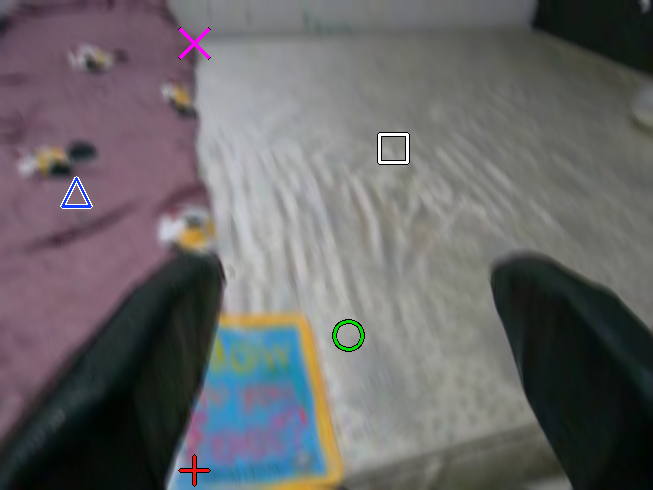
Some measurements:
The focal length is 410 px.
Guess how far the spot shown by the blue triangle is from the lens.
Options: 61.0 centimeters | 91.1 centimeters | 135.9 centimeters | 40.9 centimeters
61.0 centimeters

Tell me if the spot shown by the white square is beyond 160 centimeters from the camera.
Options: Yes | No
No

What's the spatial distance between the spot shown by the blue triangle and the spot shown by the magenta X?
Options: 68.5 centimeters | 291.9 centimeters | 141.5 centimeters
68.5 centimeters

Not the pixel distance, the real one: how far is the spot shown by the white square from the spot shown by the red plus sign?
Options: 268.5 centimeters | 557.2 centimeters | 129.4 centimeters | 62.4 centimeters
62.4 centimeters

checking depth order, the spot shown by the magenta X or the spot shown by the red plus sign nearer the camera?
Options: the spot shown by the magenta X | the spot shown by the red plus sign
the spot shown by the red plus sign

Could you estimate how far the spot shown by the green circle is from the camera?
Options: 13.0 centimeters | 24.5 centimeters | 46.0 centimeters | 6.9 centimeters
46.0 centimeters

